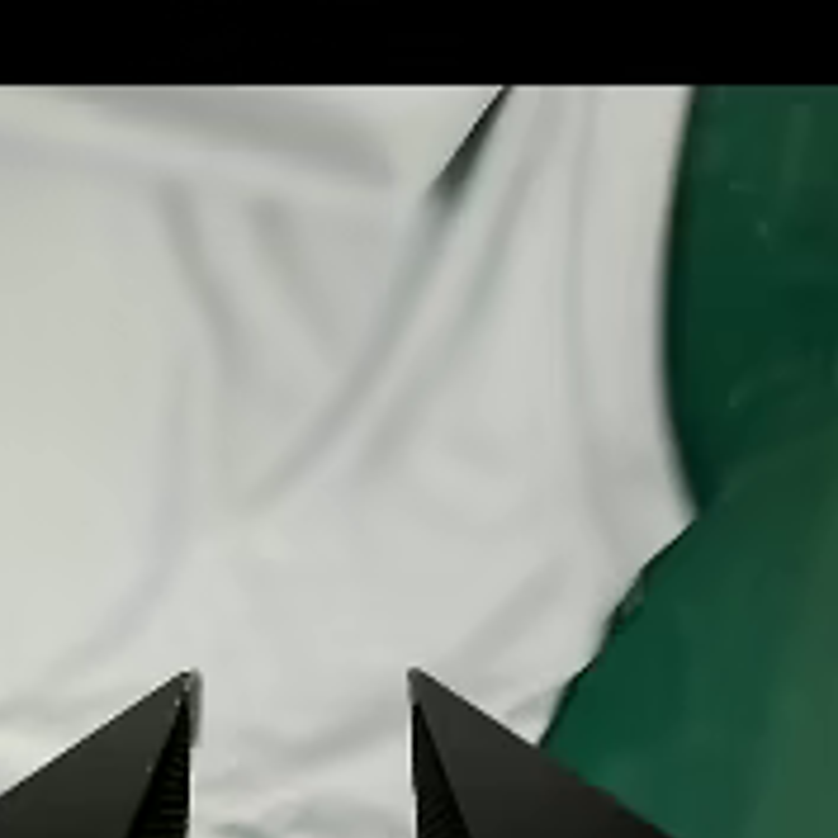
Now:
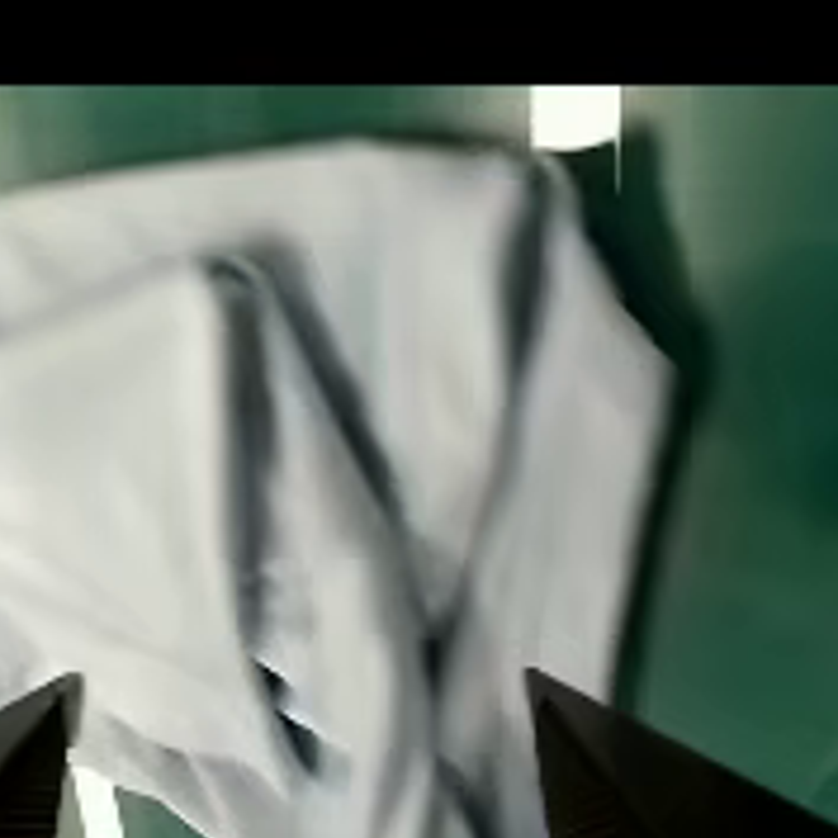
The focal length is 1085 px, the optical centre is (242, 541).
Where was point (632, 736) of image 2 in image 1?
on the gripper
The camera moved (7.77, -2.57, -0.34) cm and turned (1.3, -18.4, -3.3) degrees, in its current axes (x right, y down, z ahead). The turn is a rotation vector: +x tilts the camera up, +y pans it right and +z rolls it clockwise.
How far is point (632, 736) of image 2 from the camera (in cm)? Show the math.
Same point in image 1: it moves with the camera, so can't triangulate
Depth ≈ 13.8 cm
